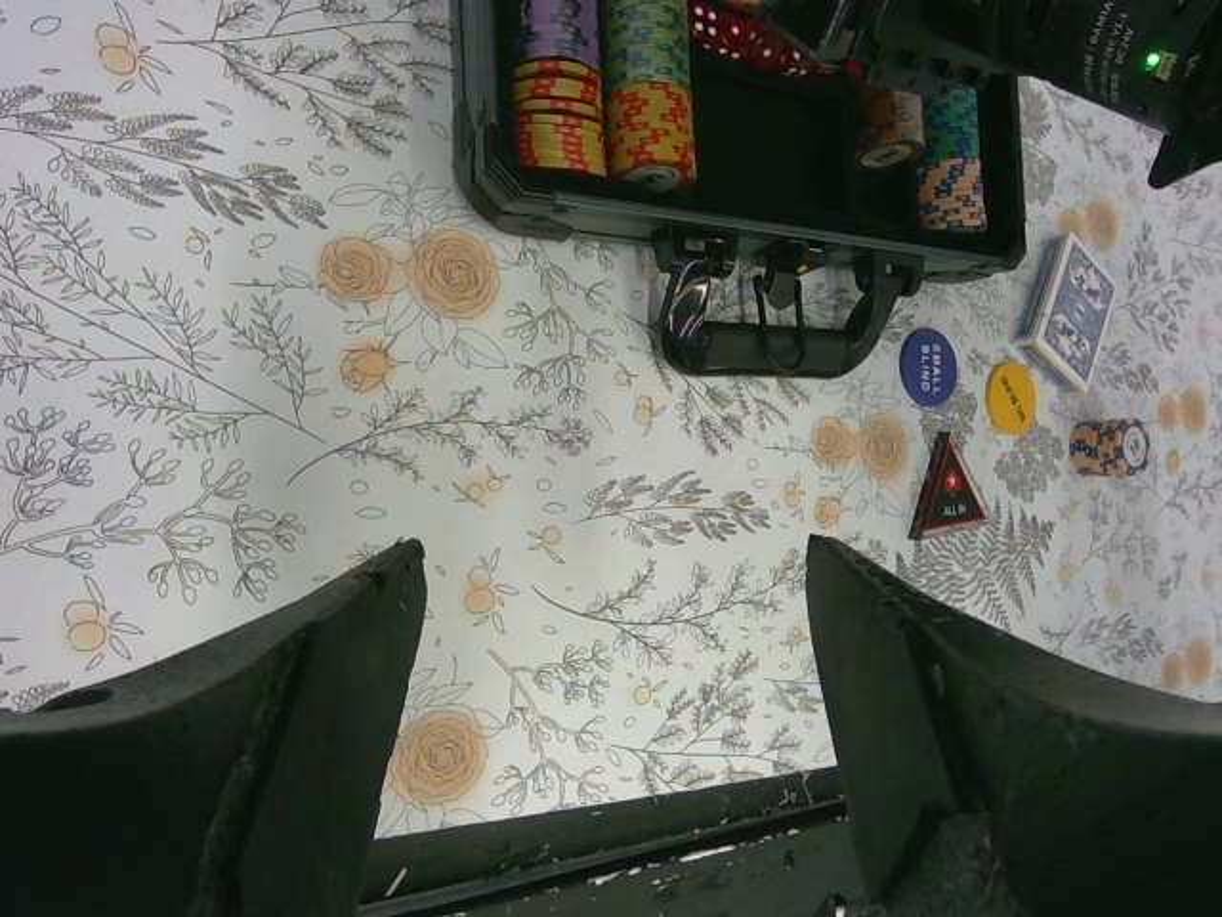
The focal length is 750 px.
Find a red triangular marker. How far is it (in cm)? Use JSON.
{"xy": [948, 505], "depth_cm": 45.2}
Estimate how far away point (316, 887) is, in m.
0.10
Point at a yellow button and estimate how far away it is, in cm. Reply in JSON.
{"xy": [1012, 390], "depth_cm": 49.3}
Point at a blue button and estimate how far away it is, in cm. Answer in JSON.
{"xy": [927, 358], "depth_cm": 45.3}
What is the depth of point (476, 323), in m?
0.32
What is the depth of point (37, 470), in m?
0.25
